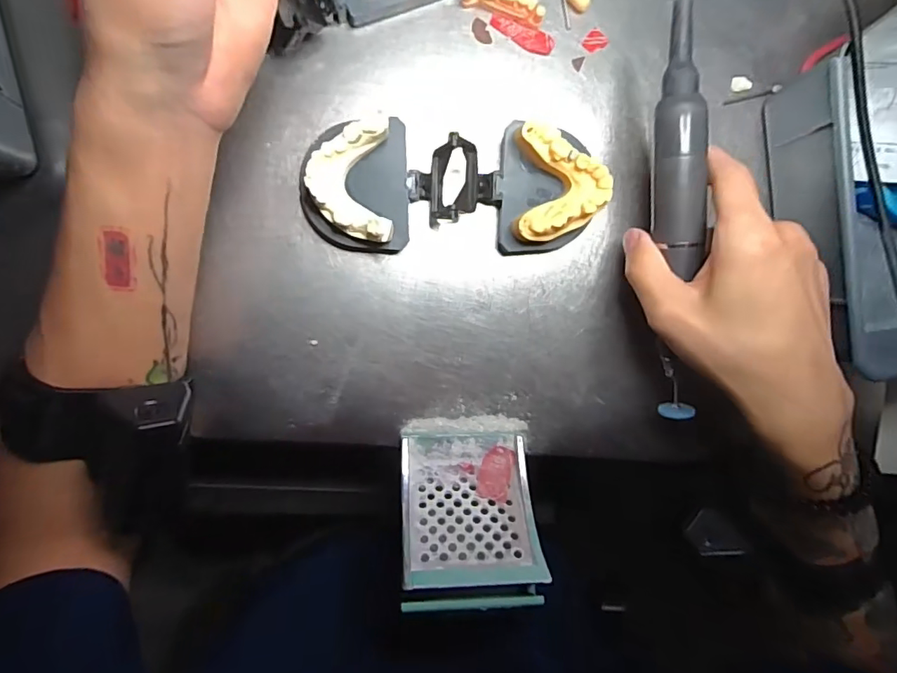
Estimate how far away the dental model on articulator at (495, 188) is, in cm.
28.5
